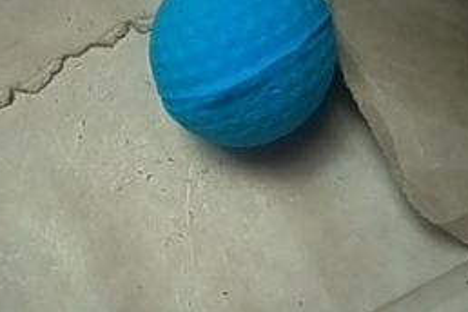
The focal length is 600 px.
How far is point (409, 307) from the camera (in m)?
0.128
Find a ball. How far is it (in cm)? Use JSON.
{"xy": [242, 33], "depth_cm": 11.5}
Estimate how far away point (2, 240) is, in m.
0.146
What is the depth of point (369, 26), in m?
0.140
